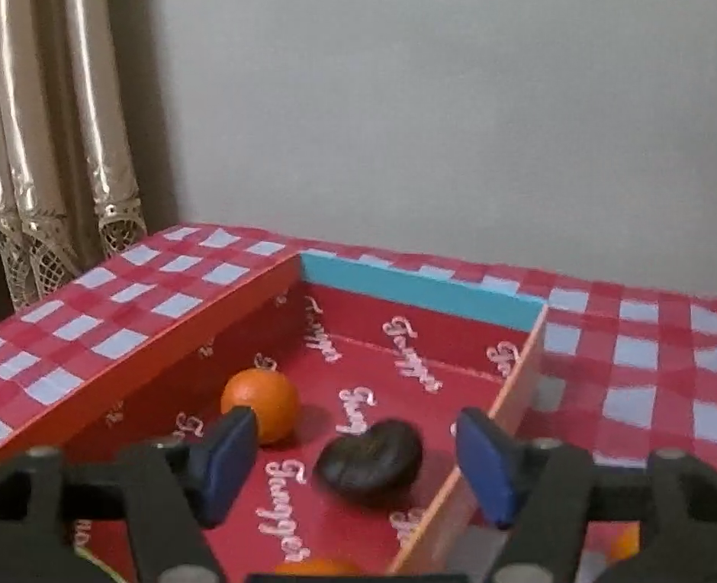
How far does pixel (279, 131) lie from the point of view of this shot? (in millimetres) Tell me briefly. About 587 millimeters.
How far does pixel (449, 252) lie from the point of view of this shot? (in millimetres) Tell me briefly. About 551 millimeters.
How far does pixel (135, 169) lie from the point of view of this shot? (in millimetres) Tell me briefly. About 712 millimeters.
